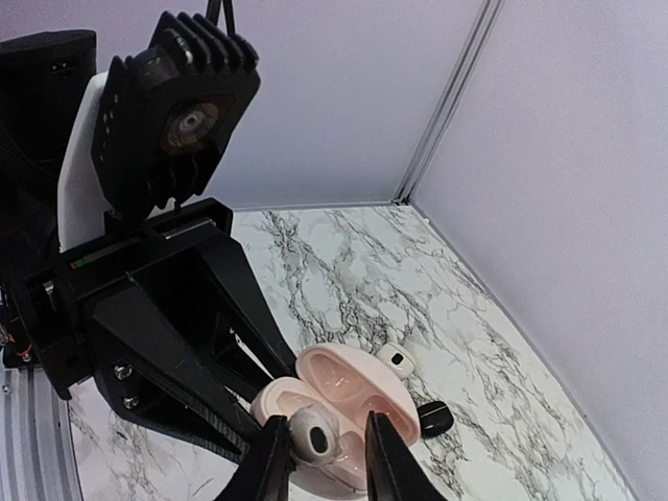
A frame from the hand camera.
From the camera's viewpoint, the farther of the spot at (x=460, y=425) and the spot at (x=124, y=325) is the spot at (x=460, y=425).
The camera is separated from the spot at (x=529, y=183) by 596 mm.
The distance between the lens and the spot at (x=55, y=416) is 273 mm.
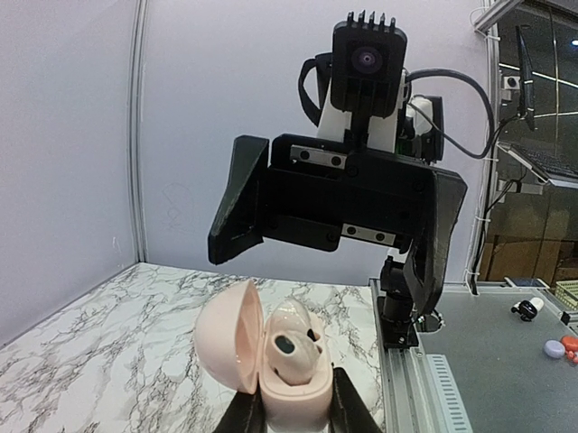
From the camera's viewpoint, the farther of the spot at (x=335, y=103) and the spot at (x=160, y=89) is the spot at (x=160, y=89).
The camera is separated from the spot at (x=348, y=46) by 129 mm.
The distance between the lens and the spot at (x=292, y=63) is 721 mm.
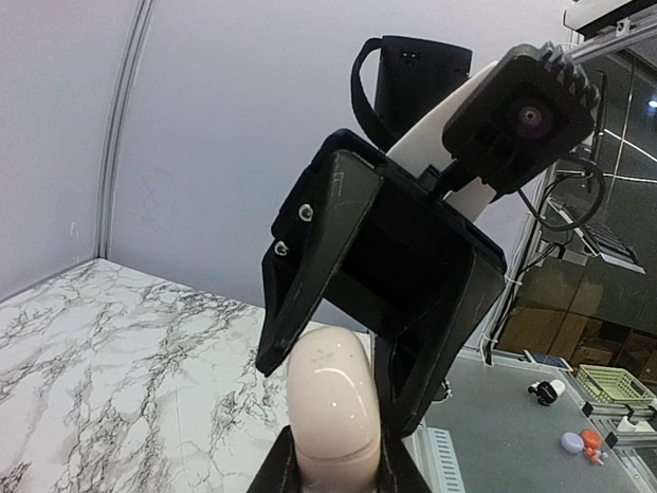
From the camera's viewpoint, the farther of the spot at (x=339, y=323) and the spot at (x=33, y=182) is the spot at (x=339, y=323).
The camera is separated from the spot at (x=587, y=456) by 441 mm.
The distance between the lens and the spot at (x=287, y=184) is 764 mm.
